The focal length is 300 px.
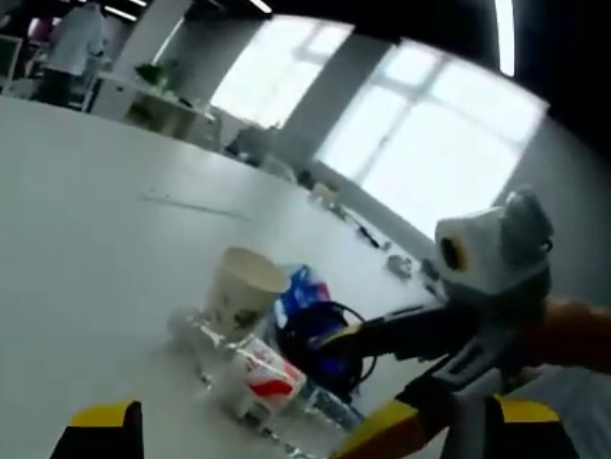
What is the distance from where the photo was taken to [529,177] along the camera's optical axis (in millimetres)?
2066

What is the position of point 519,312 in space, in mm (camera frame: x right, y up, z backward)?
(138, -48, -154)

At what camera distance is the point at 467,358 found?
137 millimetres

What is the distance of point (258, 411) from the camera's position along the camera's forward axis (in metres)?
0.178

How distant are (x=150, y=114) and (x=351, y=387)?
418.4cm

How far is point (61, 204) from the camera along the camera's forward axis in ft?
0.964

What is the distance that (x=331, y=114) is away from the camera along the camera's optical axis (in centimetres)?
312.0

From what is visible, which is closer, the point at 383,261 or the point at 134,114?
the point at 383,261

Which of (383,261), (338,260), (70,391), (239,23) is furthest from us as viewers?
(239,23)

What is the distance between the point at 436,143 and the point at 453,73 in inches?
33.31

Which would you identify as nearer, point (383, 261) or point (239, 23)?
point (383, 261)

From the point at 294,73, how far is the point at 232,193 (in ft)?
10.754

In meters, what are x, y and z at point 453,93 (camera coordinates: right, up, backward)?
(1.417, 1.380, -2.492)

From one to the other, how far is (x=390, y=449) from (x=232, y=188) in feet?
2.572

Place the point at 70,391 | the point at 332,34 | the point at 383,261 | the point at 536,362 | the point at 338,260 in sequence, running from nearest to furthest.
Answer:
the point at 70,391 → the point at 536,362 → the point at 338,260 → the point at 383,261 → the point at 332,34

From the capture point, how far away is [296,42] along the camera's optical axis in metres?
3.524

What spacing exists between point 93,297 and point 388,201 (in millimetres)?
2687

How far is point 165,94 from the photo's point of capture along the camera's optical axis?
286.1 centimetres

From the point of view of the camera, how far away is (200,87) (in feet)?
14.218

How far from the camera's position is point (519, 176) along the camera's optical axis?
2.120 m

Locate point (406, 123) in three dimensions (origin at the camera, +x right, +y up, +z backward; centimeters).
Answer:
(96.5, 105.4, -270.2)

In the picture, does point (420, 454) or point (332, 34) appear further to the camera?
point (332, 34)

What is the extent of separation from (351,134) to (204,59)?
3315 millimetres
